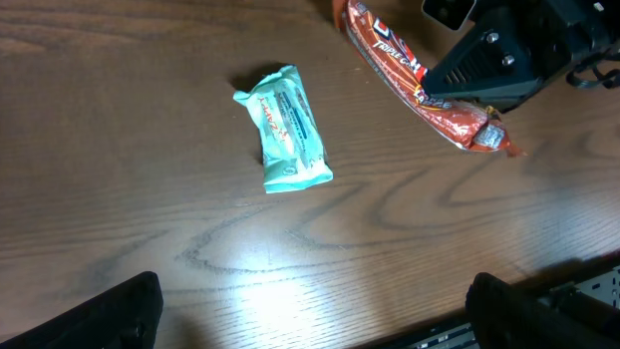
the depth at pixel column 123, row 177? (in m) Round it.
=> 0.31 m
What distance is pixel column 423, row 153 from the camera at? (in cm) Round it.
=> 39 cm
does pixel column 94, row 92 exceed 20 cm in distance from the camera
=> yep
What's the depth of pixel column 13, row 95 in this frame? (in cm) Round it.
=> 28 cm
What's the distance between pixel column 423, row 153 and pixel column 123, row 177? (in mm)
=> 330 mm
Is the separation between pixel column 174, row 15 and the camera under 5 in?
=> nope
